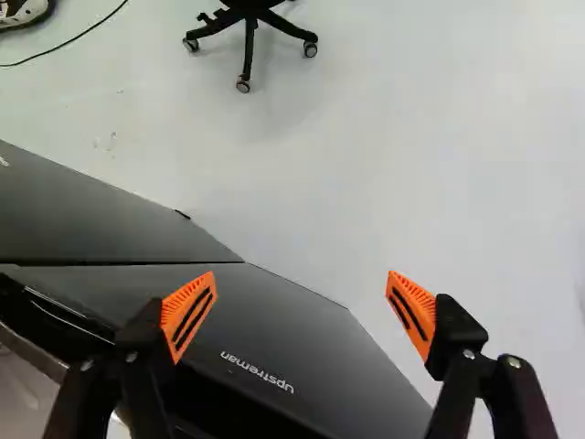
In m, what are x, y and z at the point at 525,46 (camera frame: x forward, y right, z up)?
(1.076, 1.175, 0.955)

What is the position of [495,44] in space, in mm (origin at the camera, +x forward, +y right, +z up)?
(1081, 1010, 954)

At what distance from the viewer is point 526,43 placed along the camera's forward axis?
1.079m

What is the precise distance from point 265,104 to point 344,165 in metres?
0.490

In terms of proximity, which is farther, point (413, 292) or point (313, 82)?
point (313, 82)

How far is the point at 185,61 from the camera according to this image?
1122 millimetres

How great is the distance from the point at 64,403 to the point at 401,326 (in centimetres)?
100.2

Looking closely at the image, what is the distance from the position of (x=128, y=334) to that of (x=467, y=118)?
138.6 cm

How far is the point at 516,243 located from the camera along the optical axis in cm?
91.8

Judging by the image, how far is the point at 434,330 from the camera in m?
0.118

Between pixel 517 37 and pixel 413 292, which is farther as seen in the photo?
pixel 517 37

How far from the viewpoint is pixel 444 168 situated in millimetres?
982

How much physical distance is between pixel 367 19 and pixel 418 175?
88.8cm

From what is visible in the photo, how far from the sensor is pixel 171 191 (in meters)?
1.011

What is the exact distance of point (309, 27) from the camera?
112.8 centimetres

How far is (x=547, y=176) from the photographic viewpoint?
0.959 metres

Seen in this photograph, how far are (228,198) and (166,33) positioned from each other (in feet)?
3.333

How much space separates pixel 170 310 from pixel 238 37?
1.474 metres

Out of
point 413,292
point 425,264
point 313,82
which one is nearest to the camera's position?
point 413,292

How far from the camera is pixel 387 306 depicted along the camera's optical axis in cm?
89.7

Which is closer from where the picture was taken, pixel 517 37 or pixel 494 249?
pixel 494 249

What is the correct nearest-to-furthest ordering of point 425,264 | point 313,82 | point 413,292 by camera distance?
point 413,292 → point 425,264 → point 313,82

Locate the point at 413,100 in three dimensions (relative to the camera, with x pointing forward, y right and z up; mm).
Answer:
(1043, 542, 617)
